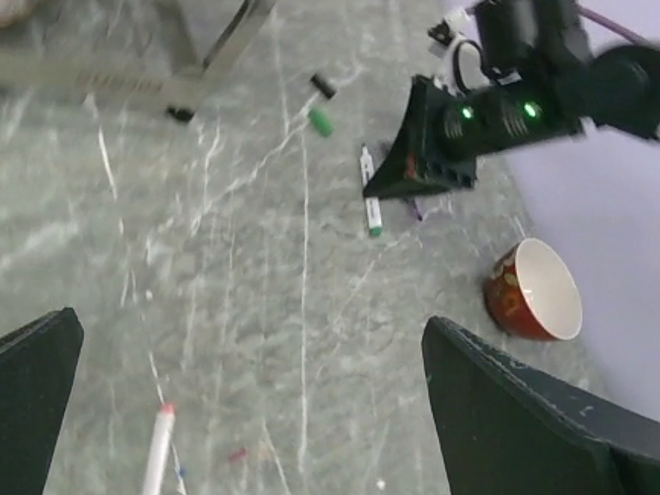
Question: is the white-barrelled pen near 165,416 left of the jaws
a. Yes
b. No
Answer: a. Yes

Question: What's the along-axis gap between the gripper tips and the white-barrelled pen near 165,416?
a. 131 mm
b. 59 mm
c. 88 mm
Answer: c. 88 mm

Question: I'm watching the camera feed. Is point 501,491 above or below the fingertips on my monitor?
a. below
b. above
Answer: a. below

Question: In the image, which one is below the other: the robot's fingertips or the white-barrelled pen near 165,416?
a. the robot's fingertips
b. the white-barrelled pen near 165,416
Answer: b. the white-barrelled pen near 165,416

